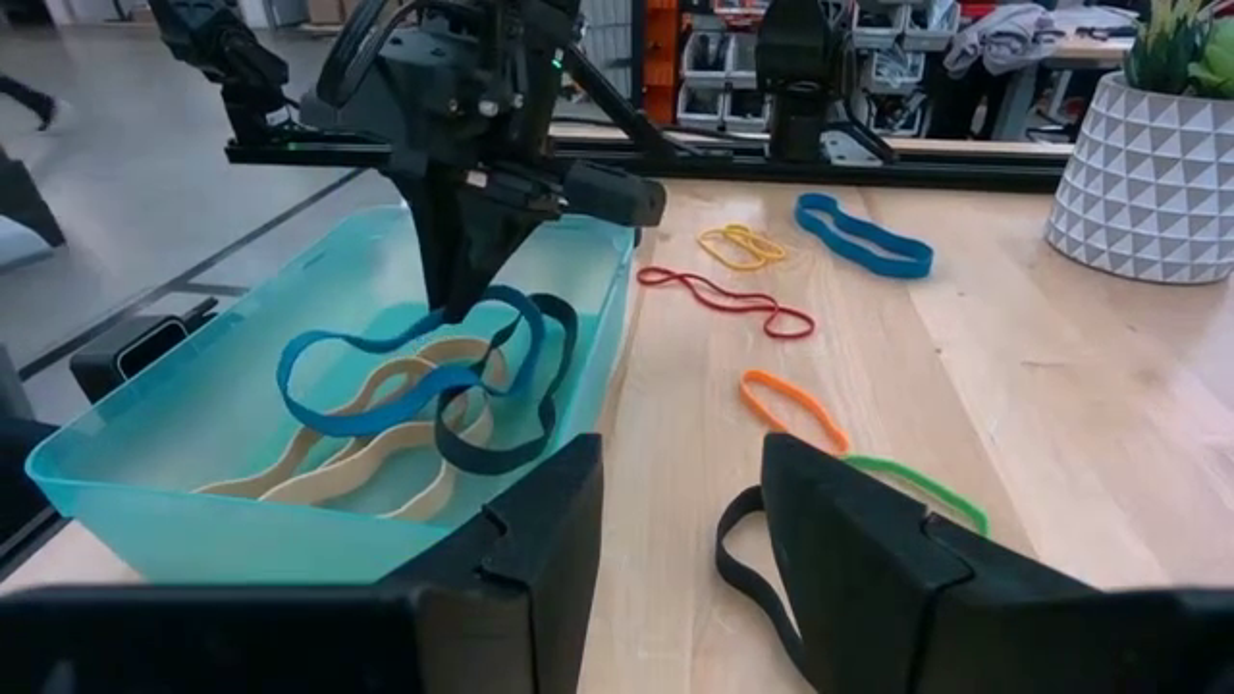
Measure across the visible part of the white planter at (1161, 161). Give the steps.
True span ≈ 12.1 cm
Endpoints: (1133, 276), (1178, 96)
Span in the image = √((1178 - 1133)² + (276 - 96)²) = 186 px
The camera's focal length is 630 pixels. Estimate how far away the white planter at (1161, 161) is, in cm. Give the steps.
Depth = focal length × true span / span in the image = 630 × 12.1 / 186 = 41.0 cm
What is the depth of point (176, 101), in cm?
437.2
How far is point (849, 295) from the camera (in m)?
0.441
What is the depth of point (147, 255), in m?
2.411
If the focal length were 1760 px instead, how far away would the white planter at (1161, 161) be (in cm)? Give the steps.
Depth = focal length × true span / span in the image = 1760 × 12.1 / 186 = 114.5 cm
